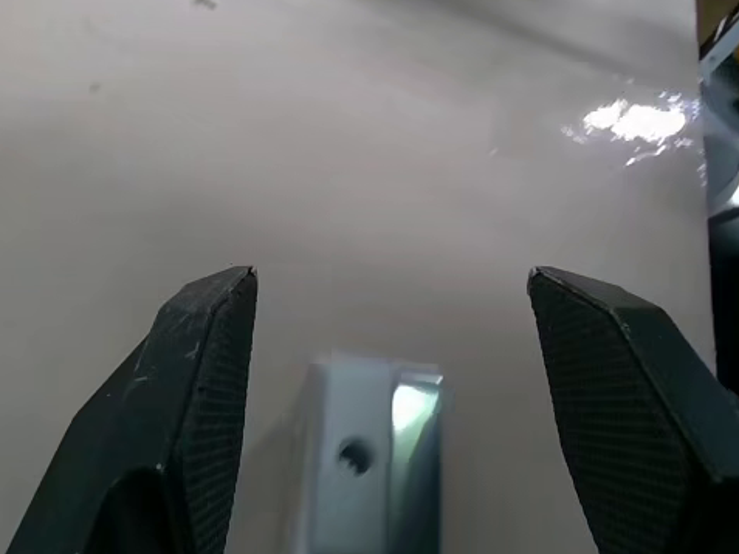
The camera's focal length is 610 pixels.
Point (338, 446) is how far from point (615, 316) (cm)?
roughly 4.9 cm
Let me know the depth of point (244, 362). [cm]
About 10.5 cm from the camera.
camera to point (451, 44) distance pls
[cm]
Roughly 21.0 cm.
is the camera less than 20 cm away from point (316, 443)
Yes.
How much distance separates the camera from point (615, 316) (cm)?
Looks like 7.8 cm.
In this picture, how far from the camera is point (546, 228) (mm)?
The camera is 176 mm from point (546, 228).
